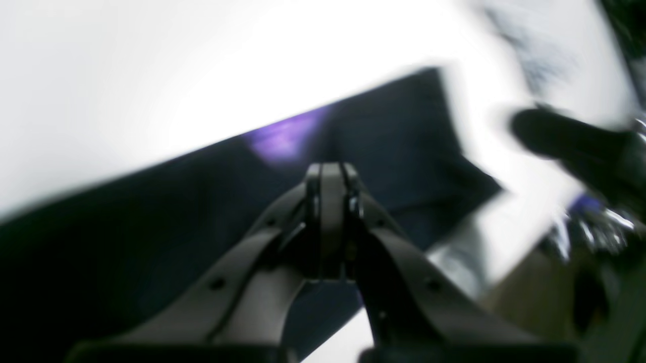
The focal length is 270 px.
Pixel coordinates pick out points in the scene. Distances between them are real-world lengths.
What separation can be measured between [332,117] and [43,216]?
21.4 centimetres

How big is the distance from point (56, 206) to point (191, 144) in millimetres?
83

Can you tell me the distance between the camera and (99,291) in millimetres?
164

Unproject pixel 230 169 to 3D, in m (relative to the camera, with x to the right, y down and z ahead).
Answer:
(-0.074, -0.011, 0.207)

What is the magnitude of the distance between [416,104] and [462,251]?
0.608ft

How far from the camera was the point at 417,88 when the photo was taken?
0.324 m

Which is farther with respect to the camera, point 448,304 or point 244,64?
point 244,64

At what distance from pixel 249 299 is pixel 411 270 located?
0.040m

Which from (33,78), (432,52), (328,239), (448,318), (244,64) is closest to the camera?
(448,318)

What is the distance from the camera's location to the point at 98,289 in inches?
6.45

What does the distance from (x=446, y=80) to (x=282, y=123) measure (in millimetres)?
243

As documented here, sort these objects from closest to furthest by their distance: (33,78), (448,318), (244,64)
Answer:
(448,318), (33,78), (244,64)

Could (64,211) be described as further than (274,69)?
No

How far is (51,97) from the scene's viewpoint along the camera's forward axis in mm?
158

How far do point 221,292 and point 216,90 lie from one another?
0.609ft

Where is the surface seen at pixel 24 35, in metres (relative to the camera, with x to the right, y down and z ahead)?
(-0.177, -0.087, 0.155)

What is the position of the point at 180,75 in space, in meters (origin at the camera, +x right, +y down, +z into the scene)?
(-0.106, -0.078, 0.196)

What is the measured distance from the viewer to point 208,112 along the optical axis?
203mm

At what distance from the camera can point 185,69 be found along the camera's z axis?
7.80 inches

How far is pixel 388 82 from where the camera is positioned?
0.302m

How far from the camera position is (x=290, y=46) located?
245 mm

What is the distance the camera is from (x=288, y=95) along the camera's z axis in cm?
23.8
